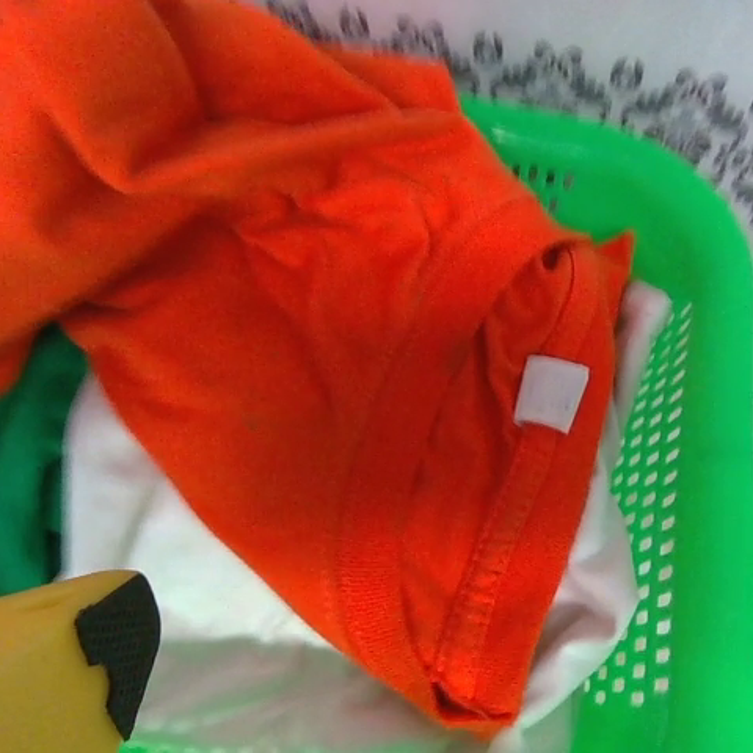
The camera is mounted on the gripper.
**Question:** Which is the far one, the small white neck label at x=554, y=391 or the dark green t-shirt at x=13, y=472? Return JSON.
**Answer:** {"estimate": "small white neck label"}

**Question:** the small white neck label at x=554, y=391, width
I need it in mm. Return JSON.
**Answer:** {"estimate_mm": 21}

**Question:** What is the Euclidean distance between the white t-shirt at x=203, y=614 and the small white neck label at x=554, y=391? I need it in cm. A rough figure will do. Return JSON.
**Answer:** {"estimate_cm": 12}

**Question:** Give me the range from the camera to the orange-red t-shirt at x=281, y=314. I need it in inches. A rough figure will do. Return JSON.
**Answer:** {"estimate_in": 7}

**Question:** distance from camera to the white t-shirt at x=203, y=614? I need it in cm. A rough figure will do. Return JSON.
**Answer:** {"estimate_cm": 16}

